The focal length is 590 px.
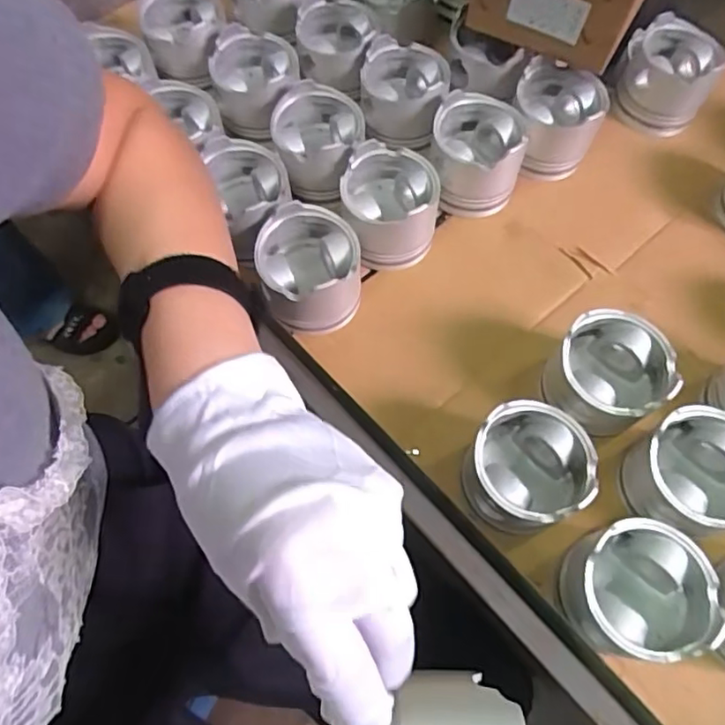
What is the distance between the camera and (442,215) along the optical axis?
0.635m

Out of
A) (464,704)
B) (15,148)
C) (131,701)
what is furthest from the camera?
(131,701)

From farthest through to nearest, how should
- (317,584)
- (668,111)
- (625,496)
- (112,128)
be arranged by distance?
(668,111), (625,496), (112,128), (317,584)

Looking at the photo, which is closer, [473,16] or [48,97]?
[48,97]

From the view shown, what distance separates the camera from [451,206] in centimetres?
61.6

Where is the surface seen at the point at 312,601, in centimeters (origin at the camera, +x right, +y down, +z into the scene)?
(-1.7, 8.1, 20.0)

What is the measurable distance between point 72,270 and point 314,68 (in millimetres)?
738

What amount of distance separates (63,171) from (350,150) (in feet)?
1.080

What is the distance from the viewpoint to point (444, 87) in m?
0.588

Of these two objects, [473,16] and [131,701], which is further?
[473,16]

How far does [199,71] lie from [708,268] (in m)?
0.582

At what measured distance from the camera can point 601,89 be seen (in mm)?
605

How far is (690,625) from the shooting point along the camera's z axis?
437mm

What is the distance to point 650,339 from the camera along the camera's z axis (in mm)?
493

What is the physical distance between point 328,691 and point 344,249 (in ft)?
1.273

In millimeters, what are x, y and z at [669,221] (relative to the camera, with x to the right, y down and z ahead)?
(333, -152, 641)

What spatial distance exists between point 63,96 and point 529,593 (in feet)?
1.304

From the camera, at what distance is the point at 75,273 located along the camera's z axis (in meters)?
1.165

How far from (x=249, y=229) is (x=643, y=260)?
405 millimetres

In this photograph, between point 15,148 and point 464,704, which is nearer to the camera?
point 15,148

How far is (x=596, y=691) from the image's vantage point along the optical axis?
377mm

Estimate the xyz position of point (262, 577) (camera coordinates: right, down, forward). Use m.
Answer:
(-0.034, 0.074, 0.203)

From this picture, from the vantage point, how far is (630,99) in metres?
0.670
